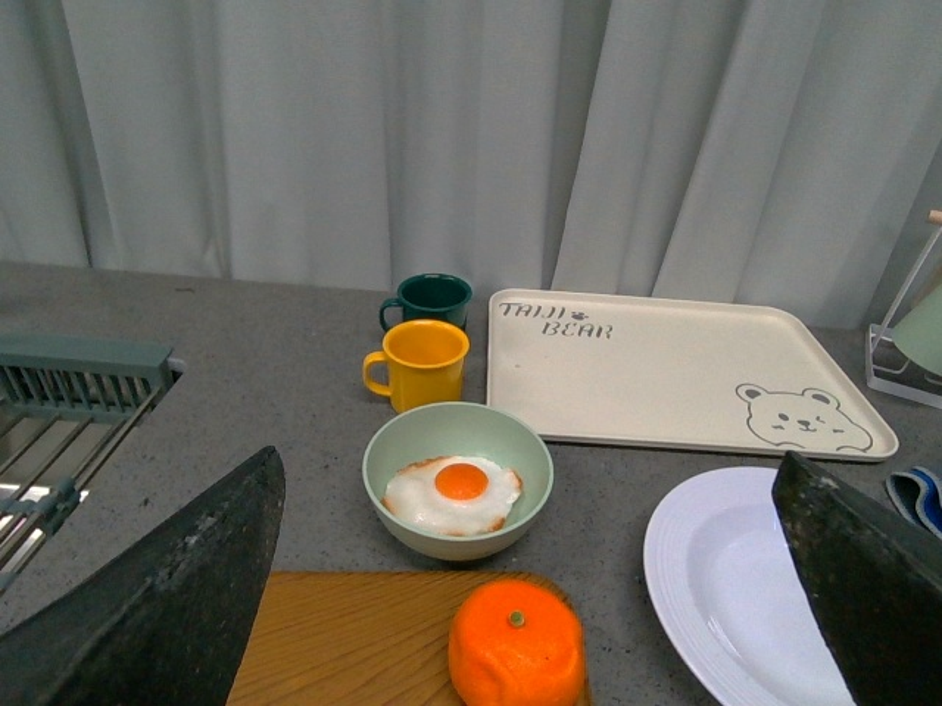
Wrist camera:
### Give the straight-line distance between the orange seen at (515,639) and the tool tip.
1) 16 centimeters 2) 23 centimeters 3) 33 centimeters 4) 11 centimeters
2) 23 centimeters

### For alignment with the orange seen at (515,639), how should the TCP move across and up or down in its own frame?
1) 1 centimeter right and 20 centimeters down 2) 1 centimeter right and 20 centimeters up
1) 1 centimeter right and 20 centimeters down

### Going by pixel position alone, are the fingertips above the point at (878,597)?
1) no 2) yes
2) yes

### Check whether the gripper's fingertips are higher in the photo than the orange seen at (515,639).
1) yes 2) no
1) yes

